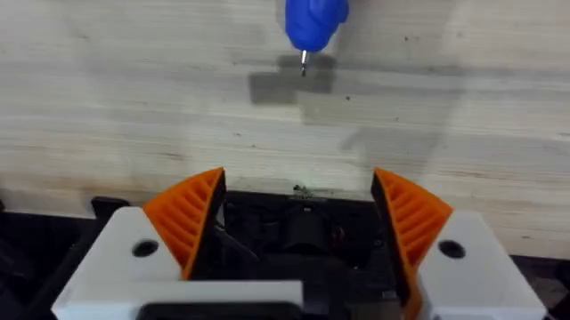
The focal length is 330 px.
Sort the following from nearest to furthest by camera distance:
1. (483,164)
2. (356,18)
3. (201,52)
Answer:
(356,18)
(201,52)
(483,164)

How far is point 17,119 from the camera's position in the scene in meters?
0.355

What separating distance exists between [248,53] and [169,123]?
0.384 feet

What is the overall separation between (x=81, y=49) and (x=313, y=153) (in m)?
0.248

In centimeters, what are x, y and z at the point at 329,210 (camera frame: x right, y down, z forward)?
(4.6, 6.3, 37.0)

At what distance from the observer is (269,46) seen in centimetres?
29.5

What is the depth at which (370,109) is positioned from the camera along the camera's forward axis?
326 millimetres

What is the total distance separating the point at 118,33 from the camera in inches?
11.64

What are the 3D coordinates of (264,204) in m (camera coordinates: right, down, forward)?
(-0.027, 0.057, 0.370)

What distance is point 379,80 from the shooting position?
30.8cm

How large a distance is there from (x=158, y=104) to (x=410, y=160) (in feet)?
0.903

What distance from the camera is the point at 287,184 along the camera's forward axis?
1.262ft

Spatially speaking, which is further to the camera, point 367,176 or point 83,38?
point 367,176

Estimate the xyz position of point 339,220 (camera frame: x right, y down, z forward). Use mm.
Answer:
(59, 75, 376)

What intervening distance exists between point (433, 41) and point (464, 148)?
0.413 feet

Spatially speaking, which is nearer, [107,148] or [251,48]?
[251,48]

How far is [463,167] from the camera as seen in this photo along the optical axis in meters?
0.360

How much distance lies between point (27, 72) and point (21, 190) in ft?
0.586

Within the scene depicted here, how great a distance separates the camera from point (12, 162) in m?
0.390

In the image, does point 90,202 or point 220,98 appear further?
point 90,202

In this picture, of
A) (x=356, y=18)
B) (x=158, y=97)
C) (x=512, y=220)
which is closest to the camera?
(x=356, y=18)

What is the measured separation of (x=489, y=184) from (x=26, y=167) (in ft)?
1.804

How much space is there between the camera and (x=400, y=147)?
349 mm
